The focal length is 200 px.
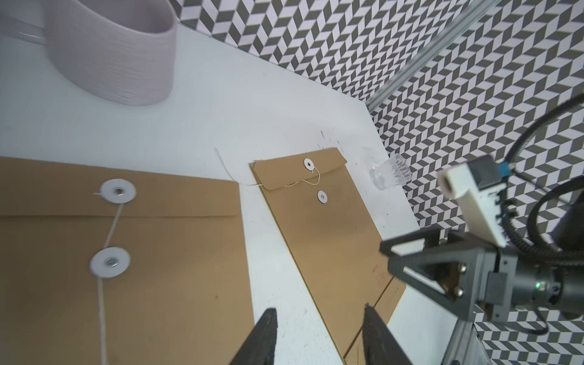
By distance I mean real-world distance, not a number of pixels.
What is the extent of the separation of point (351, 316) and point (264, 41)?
524 mm

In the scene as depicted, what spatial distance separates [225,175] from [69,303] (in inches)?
7.07

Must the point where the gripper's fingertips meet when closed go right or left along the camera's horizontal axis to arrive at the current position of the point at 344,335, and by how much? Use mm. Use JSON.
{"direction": "right", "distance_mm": 51}

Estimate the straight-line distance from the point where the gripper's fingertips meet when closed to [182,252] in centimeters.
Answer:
18.7

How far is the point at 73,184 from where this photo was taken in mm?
186

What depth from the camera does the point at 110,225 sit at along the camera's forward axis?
0.192 metres

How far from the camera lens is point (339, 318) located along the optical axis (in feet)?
1.046

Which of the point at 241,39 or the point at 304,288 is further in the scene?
the point at 241,39

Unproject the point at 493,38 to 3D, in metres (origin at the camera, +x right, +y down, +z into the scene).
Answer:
(0.479, -0.392, 0.534)

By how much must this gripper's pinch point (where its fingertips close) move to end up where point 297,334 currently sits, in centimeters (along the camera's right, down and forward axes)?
(-1.7, 11.8, 17.2)

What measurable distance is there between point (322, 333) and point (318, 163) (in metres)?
0.280

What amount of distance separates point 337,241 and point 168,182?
276 mm

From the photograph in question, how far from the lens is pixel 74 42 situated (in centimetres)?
18.4

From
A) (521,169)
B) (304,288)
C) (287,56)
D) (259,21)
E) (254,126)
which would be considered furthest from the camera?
(521,169)

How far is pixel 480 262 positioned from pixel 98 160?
37.3cm

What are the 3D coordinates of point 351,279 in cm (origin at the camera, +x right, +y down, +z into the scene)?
(7.4, 13.9, 36.5)

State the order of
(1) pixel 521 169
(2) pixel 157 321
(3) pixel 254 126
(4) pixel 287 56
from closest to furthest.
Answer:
1. (2) pixel 157 321
2. (3) pixel 254 126
3. (4) pixel 287 56
4. (1) pixel 521 169

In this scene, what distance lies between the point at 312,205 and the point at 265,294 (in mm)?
163

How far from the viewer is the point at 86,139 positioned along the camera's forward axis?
20.5 cm

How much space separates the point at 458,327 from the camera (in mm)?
560

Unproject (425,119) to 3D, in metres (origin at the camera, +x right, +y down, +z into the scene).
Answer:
(0.377, -0.237, 0.668)

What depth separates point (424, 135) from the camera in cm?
67.6

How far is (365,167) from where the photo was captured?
1.860ft

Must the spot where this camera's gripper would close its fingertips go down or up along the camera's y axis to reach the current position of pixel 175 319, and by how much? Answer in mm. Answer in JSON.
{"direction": "down", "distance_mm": 61}

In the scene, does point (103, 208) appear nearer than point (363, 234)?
Yes

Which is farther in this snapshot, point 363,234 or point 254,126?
point 363,234

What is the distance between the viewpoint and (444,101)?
628mm
